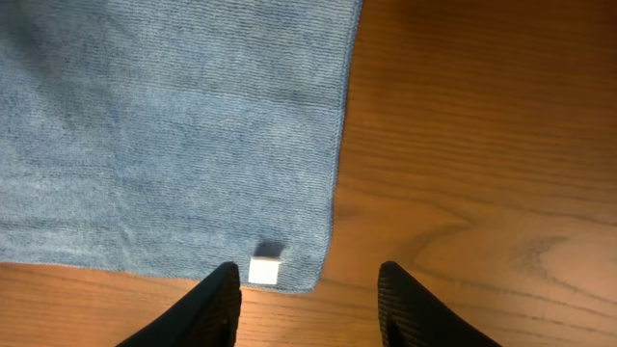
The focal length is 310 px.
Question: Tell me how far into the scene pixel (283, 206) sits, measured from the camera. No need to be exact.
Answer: 0.22m

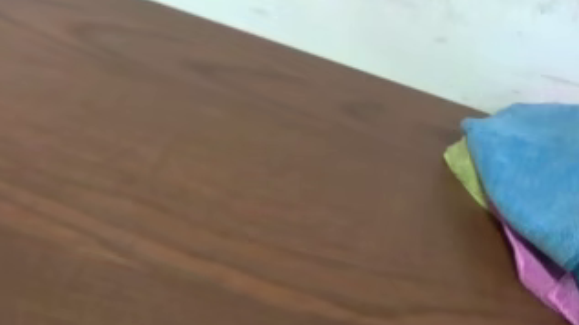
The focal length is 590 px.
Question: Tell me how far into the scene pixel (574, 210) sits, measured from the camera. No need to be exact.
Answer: 0.37m

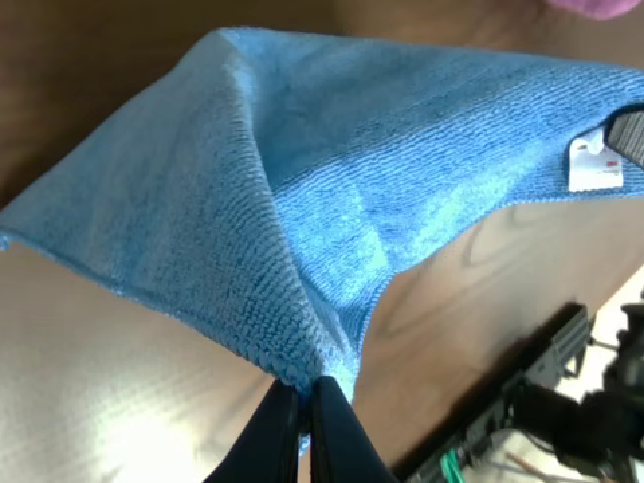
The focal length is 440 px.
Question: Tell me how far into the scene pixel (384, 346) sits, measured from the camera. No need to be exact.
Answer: 0.45m

